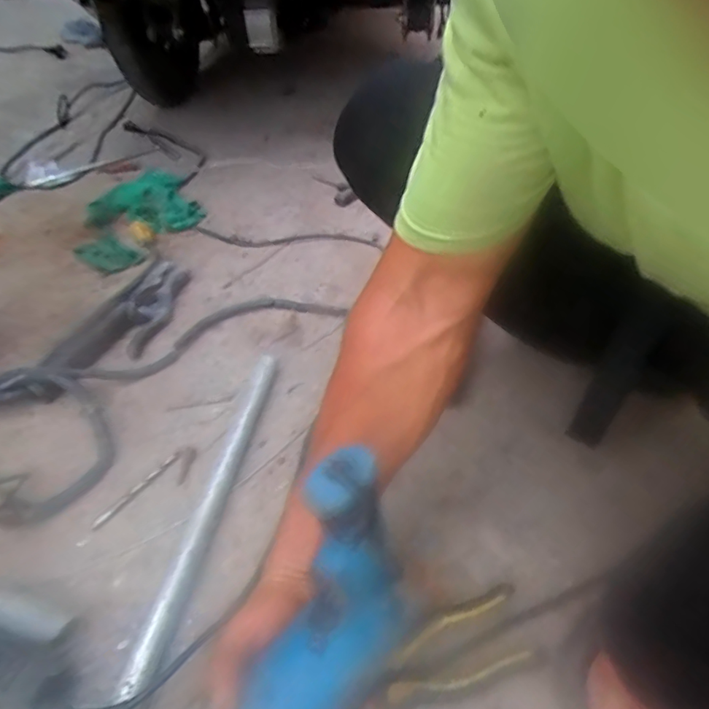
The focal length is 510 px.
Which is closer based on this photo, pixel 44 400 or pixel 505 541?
pixel 505 541

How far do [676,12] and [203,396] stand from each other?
1.934 ft

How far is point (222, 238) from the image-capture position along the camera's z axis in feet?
3.009

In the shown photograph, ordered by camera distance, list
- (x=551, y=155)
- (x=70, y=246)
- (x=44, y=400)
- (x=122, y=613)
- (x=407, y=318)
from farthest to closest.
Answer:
1. (x=70, y=246)
2. (x=44, y=400)
3. (x=122, y=613)
4. (x=407, y=318)
5. (x=551, y=155)

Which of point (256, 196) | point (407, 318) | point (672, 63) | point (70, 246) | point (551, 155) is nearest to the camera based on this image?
point (672, 63)

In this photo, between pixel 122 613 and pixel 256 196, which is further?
pixel 256 196

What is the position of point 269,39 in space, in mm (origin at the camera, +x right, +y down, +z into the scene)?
(-190, -702, 1127)

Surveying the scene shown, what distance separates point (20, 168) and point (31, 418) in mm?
793

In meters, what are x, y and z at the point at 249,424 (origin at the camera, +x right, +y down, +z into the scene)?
(-0.123, 0.082, 0.594)

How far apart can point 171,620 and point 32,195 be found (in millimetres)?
984

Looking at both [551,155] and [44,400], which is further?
[44,400]

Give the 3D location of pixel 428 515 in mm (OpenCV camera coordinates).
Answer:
(76, 166, 520)

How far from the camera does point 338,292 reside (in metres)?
0.784

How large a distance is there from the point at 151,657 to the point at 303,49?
1249mm

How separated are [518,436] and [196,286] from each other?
53.4cm

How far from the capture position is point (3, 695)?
0.383 metres

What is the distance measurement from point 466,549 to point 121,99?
4.917ft

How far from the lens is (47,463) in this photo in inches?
23.27

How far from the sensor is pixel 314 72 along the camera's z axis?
124.3cm

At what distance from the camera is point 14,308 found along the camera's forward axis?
2.579 feet

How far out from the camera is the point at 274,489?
21.75 inches

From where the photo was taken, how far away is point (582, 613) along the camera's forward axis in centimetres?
43.6

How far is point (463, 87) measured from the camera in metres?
0.264
